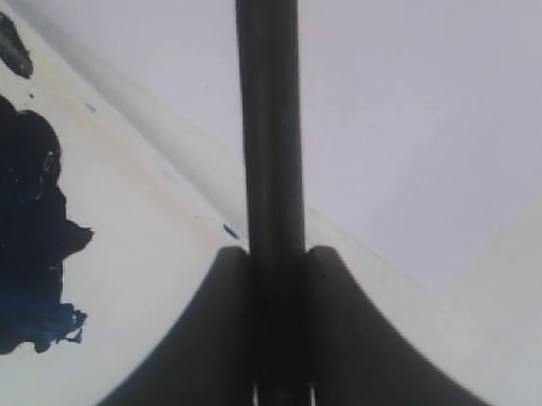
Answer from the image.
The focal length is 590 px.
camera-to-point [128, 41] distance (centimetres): 18
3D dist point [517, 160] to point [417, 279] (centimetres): 5
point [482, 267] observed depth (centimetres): 20
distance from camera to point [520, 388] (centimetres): 22
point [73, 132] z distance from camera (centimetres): 19
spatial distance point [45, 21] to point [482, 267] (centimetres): 16
